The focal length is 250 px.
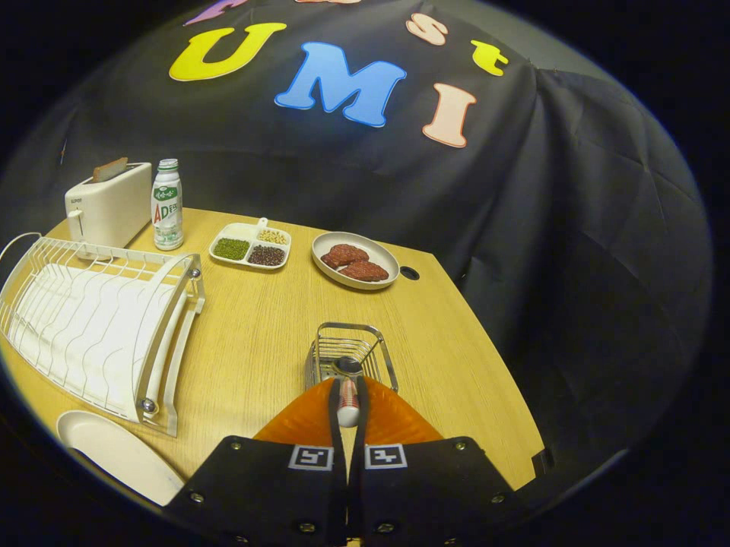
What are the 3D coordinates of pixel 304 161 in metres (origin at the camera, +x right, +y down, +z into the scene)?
(-0.167, -0.368, 0.629)

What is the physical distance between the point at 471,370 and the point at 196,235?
0.613 metres

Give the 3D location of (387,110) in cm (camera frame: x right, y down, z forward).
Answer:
(7.3, -55.1, 58.2)

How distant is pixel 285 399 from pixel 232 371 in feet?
0.240

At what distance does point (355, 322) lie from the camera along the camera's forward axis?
1.278ft

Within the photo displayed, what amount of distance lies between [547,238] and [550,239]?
1.0cm

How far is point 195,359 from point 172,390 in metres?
0.067

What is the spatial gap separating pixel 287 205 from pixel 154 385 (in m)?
0.652

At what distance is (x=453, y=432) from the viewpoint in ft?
0.813

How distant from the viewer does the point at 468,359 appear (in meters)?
0.390

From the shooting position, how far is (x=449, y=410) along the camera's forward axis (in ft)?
0.924

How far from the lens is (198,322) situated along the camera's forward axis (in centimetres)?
27.7

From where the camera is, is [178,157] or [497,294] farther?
[497,294]

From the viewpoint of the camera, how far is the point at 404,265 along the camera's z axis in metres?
0.644

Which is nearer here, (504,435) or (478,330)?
(504,435)

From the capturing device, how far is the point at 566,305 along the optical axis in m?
0.598

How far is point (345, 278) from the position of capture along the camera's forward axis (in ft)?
1.465

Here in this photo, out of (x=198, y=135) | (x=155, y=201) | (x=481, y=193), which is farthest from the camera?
(x=481, y=193)

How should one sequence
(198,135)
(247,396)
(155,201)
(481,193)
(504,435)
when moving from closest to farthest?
(247,396) < (504,435) < (155,201) < (198,135) < (481,193)

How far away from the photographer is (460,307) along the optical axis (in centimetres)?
54.2

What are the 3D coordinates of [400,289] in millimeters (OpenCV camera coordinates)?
(76, 38, 527)

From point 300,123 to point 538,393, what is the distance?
1202 mm
